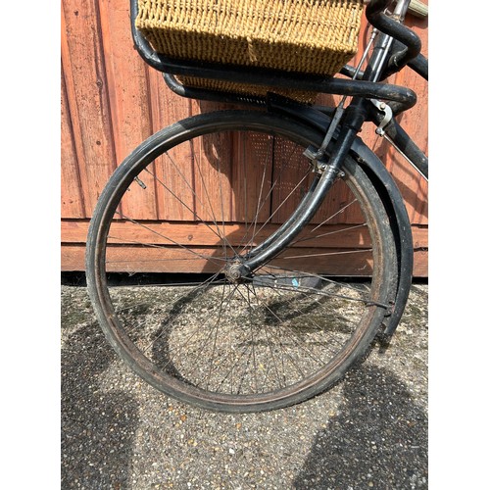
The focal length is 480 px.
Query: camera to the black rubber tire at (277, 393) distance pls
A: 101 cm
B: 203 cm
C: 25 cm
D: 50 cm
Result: A
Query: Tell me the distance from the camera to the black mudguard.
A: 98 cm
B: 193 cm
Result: A
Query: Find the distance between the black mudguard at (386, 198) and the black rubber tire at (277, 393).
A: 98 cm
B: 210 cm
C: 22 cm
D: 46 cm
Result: D
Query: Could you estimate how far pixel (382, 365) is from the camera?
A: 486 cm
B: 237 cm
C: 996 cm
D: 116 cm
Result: D
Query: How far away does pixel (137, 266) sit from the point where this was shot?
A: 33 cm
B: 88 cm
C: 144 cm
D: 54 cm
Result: C
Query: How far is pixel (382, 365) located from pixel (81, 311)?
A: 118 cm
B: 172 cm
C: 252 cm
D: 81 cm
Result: D
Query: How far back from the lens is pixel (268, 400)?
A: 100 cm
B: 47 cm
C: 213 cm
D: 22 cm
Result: A
